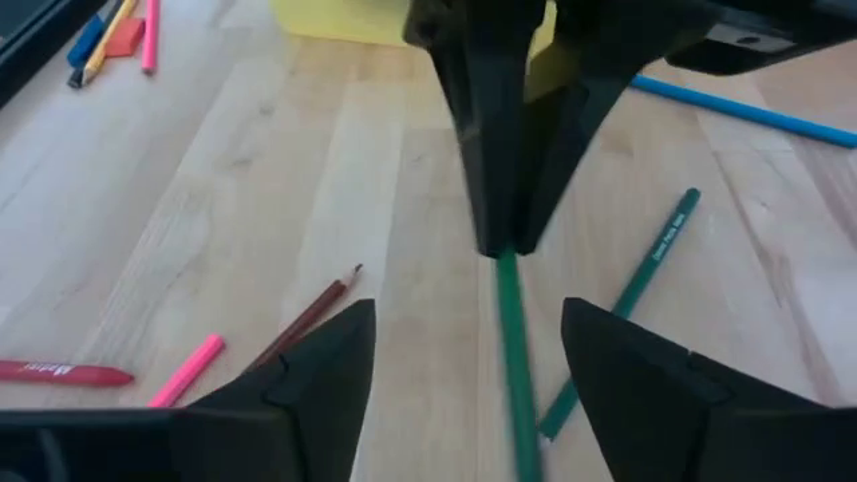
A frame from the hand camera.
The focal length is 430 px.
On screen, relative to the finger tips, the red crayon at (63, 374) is lower.
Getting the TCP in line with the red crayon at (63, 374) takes 6.8 inches to the left and 2.5 inches down.
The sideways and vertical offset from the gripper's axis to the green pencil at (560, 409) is 1.7 inches to the right and 2.7 inches down.
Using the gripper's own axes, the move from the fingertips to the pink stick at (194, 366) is 4.5 inches to the left, 2.4 inches down and 2.5 inches forward.
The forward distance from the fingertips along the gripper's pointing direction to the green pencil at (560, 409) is 1.8 inches.
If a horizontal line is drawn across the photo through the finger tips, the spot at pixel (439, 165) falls above it.
